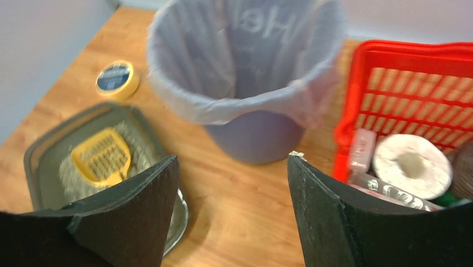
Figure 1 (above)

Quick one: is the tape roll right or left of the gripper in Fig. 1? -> Right
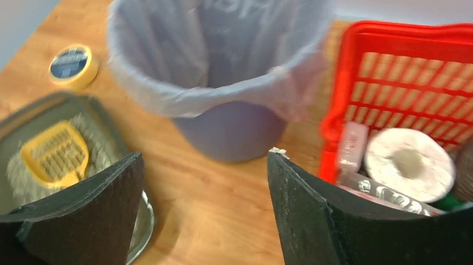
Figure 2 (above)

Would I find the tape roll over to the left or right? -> Right
